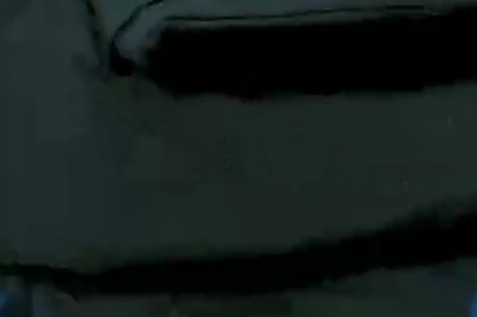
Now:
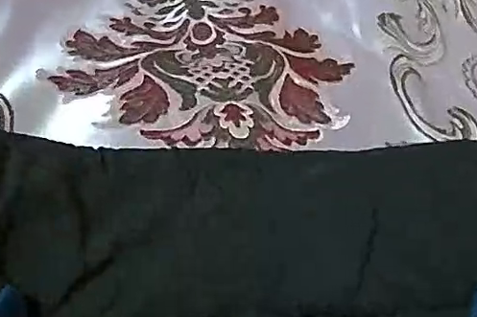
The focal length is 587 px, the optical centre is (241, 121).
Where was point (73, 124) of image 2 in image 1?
out of view
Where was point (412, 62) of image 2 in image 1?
out of view
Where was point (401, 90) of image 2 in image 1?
out of view
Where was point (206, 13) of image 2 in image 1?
out of view
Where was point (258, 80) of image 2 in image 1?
out of view
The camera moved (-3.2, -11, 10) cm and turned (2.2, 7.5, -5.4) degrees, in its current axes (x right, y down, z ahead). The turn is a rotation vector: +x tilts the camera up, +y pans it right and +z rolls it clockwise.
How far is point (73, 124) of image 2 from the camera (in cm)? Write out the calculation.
Match in image 1: out of view, so can't triangulate
Depth by eye ≈ 25.6 cm
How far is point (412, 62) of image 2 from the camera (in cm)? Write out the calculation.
Match in image 1: out of view, so can't triangulate
Depth by eye ≈ 35.2 cm
